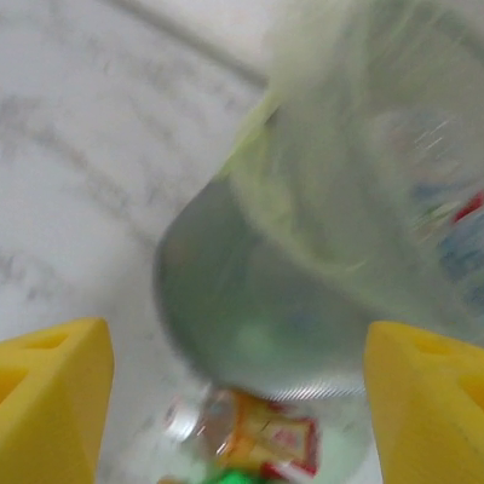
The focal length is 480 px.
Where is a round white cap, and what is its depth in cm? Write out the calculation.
Pixel: (183, 415)
Opposite edges: (173, 437), (190, 403)
Apparent size = √((190 - 173)² + (437 - 403)²) = 38 px
True size ≈ 2.8 cm
Distance from the camera = focal length · true size / apparent size = 480 · 2.8 / 38 = 35.4 cm
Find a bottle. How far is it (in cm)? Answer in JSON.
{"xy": [253, 434], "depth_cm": 36.9}
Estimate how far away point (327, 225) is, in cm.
22.8
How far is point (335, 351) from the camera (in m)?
0.281
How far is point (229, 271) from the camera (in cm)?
32.9
